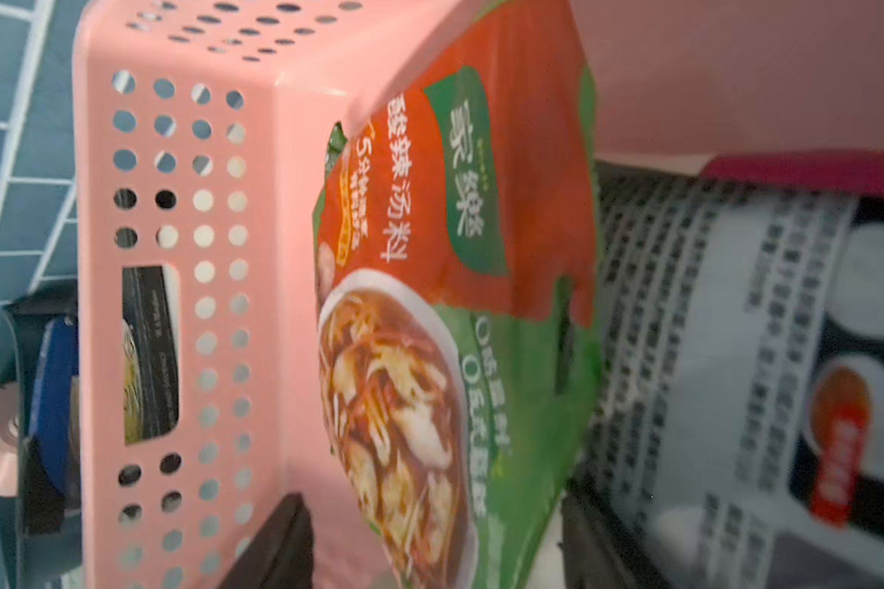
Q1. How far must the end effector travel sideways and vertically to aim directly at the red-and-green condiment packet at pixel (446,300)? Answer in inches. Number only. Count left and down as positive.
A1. (-0.2, -0.9)

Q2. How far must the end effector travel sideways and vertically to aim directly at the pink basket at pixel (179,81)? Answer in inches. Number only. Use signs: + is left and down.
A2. (+4.4, -1.5)

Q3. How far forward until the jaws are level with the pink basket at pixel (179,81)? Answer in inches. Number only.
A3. 6.4

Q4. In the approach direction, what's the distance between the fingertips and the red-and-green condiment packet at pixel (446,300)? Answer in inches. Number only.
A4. 1.2

